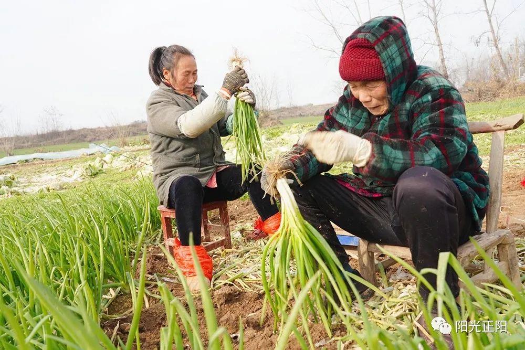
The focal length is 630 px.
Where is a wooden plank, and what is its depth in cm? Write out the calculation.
Pixel: (495, 180)
Opposite edges: (491, 232), (499, 131)
Size in pixels = √((499 - 491)² + (232 - 131)²) = 101 px
True size ≈ 36.4 cm
Distance = focal length · true size / size in pixels = 630 · 36.4 / 101 = 227.0 cm
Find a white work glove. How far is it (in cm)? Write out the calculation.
Pixel: (337, 147)
Opposite edges: (299, 140), (370, 152)
Size in pixels = √((370 - 299)² + (152 - 140)²) = 72 px
True size ≈ 24.1 cm
Distance = focal length · true size / size in pixels = 630 · 24.1 / 72 = 210.9 cm
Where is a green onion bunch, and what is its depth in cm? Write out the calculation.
Pixel: (305, 268)
Opposite edges: (277, 180), (331, 336)
Size in pixels = √((331 - 277)² + (336 - 180)²) = 165 px
True size ≈ 54.4 cm
Distance = focal length · true size / size in pixels = 630 · 54.4 / 165 = 207.7 cm
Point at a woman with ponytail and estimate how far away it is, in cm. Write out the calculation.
Pixel: (194, 146)
Opposite edges: (177, 45), (209, 278)
Size in pixels = √((209 - 177)² + (278 - 45)²) = 235 px
True size ≈ 113.9 cm
Distance = focal length · true size / size in pixels = 630 · 113.9 / 235 = 305.3 cm
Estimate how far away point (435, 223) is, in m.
1.968
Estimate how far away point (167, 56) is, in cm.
312.4
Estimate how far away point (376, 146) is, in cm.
208.6
